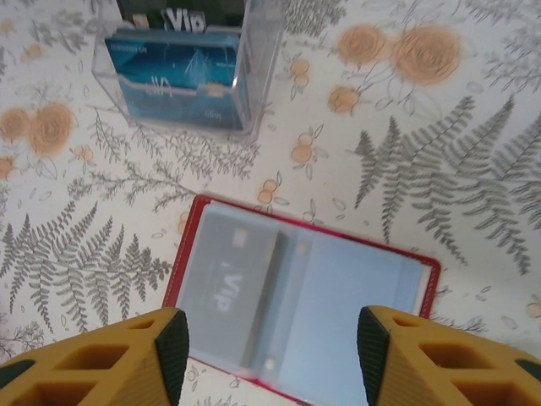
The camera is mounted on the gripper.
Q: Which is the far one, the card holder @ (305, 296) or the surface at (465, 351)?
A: The card holder @ (305, 296)
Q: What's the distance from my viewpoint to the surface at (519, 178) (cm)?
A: 18.6 cm
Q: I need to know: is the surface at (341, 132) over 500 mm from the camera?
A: No
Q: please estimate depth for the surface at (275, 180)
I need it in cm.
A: 22.2 cm
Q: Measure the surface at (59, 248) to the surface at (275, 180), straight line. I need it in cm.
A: 17.9 cm
